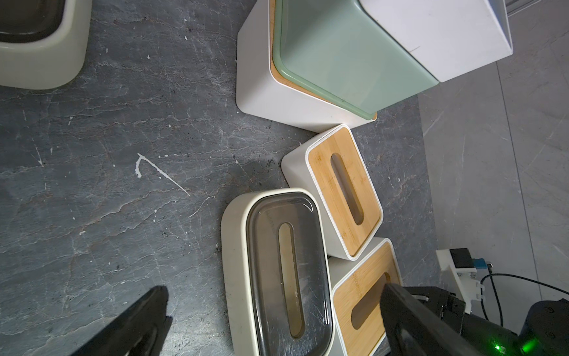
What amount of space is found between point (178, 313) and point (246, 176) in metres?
0.171

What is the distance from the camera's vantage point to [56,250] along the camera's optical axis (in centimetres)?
18.9

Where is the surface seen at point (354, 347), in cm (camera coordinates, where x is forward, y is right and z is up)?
(31.2, 9.6, -22.0)

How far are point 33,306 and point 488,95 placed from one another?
38.01 inches

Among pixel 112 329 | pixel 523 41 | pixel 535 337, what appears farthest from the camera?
pixel 523 41

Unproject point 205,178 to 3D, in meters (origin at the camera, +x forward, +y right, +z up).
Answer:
(0.276, -0.100, -0.001)

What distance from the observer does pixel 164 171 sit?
24.9cm

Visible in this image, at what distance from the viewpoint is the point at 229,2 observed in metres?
0.330

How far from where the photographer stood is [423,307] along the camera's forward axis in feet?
0.271

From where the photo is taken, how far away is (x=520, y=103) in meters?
0.592

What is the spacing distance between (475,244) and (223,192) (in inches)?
29.46

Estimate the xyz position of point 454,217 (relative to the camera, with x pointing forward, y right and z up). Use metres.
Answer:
(0.696, 0.520, -0.114)

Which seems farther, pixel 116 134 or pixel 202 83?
pixel 202 83

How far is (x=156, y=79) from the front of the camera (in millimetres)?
255

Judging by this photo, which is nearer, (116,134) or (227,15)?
(116,134)

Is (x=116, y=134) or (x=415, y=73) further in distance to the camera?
(x=415, y=73)

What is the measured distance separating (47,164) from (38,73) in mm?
74

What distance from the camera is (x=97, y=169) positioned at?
213mm

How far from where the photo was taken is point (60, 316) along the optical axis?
18.6 cm

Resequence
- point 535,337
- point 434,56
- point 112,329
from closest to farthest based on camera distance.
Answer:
point 112,329 → point 434,56 → point 535,337

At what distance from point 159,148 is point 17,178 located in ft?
0.373

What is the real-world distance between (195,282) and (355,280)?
226 millimetres

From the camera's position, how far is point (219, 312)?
0.265 meters
